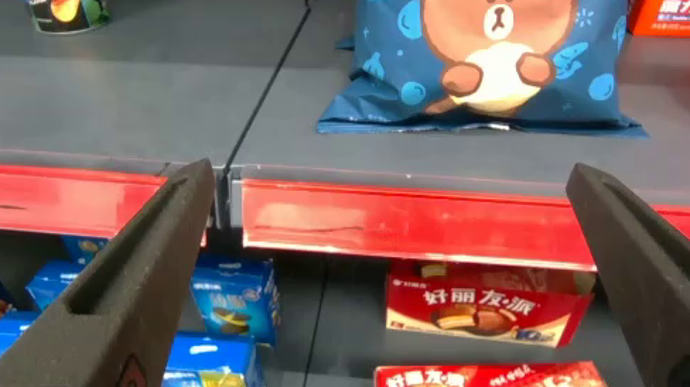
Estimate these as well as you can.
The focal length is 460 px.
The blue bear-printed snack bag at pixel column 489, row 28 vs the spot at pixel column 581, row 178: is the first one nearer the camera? No
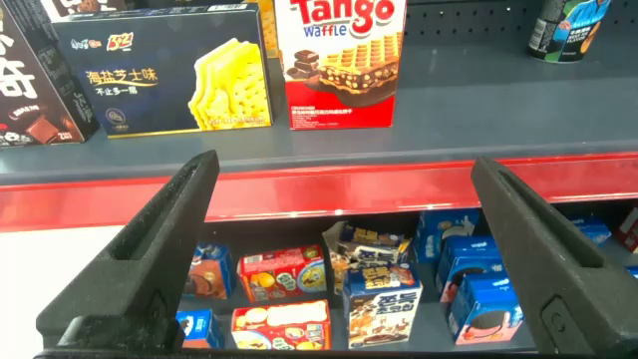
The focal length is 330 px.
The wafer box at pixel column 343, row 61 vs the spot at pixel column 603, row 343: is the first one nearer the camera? No
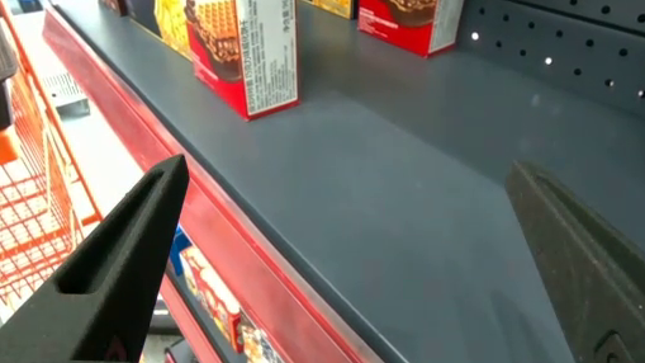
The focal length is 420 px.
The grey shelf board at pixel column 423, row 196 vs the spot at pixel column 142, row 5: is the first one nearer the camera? Yes
